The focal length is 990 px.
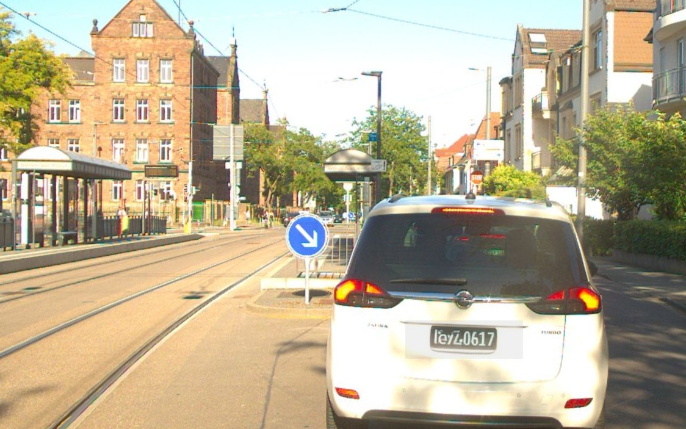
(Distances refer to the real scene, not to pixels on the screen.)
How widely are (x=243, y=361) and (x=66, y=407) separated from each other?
254 centimetres

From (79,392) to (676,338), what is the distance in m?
7.65

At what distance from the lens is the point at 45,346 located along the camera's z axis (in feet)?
37.8

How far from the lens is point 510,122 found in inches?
2852

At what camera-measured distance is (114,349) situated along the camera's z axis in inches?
445

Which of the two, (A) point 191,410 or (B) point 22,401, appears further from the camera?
(B) point 22,401

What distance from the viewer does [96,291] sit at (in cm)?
1946

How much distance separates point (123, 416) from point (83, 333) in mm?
5307

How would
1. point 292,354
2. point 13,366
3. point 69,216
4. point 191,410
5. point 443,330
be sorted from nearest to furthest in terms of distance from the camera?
point 443,330, point 191,410, point 13,366, point 292,354, point 69,216

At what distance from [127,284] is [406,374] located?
15.9 m

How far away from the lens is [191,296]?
709 inches

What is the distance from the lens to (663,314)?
15478 mm

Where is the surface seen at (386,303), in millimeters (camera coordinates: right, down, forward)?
(257, 508, 5881)

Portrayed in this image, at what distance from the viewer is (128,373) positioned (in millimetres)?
9652

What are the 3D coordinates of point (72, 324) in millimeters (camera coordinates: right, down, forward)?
(-3668, 1437, 13821)

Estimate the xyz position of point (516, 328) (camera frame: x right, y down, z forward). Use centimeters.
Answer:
(102, 64, 576)

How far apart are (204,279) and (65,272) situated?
465 centimetres

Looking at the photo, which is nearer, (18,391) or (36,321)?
(18,391)

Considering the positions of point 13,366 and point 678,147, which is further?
point 678,147

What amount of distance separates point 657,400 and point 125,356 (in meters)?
5.56

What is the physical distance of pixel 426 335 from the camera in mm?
5863

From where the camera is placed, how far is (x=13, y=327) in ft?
44.0

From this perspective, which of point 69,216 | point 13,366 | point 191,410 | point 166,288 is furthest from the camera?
point 69,216
